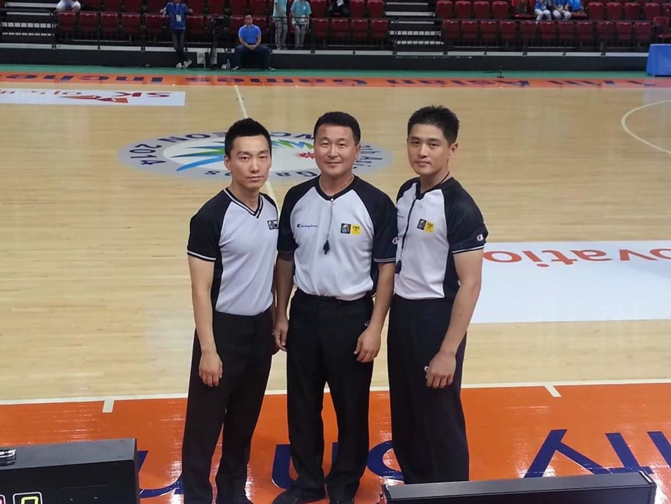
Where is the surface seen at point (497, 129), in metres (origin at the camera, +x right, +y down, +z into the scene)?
(2.60, -1.96, 12.26)

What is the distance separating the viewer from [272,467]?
350 cm

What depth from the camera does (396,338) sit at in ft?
9.76

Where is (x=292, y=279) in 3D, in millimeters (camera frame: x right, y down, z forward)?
(-174, 110, 3069)

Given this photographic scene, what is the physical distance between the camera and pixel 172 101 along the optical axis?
548 inches

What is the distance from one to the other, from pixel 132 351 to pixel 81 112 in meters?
8.85

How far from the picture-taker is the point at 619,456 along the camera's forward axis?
11.9 feet

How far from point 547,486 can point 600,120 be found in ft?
40.6

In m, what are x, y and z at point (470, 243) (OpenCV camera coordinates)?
(0.48, -0.03, 2.73)

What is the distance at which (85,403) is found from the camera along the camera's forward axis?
4025 mm

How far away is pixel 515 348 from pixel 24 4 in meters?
19.5

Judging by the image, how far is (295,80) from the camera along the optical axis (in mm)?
17266

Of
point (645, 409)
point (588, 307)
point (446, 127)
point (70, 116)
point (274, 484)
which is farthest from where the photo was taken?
point (70, 116)

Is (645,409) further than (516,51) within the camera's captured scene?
No

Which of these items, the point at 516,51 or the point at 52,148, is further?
the point at 516,51

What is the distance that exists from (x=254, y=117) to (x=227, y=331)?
985 centimetres

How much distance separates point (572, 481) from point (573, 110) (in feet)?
43.1

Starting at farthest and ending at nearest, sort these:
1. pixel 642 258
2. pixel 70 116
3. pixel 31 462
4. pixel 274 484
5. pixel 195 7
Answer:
pixel 195 7
pixel 70 116
pixel 642 258
pixel 274 484
pixel 31 462

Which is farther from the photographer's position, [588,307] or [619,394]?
[588,307]

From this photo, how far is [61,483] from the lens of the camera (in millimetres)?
2039

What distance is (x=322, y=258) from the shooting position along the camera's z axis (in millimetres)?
2904

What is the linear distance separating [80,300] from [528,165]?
646 cm

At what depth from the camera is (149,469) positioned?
135 inches
